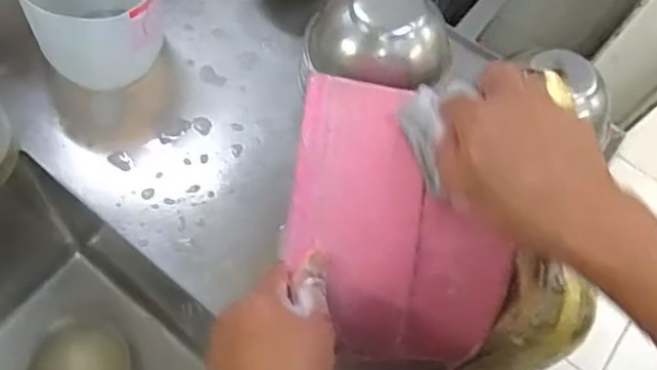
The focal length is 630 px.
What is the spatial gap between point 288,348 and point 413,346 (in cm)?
14.0

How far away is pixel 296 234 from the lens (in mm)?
476

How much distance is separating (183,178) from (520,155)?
43.0 centimetres

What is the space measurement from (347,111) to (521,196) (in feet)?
0.530

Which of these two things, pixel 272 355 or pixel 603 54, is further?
pixel 603 54

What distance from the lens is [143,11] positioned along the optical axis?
67.0 centimetres

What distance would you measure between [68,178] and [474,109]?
490 mm

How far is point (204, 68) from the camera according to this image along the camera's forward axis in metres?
0.799

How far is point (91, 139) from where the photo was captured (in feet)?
2.395

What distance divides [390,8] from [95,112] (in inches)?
14.53

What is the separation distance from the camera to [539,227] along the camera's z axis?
39.5cm

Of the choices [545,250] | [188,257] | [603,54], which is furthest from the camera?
[603,54]

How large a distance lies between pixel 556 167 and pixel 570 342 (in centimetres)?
14.0

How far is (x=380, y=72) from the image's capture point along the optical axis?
27.68 inches

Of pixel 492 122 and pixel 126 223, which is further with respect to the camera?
pixel 126 223

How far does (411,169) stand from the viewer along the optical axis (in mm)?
496

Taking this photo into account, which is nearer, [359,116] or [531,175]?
[531,175]

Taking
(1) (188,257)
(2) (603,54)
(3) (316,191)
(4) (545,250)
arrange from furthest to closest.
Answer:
1. (2) (603,54)
2. (1) (188,257)
3. (3) (316,191)
4. (4) (545,250)

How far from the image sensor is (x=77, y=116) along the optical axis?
740 mm

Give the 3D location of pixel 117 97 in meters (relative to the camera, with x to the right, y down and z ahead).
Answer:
(-0.264, -0.108, 0.753)

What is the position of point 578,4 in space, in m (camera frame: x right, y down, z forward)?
(0.560, -0.410, 1.486)

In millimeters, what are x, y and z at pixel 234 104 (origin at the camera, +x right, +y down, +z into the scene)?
(-120, -102, 778)

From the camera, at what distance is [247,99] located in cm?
78.4
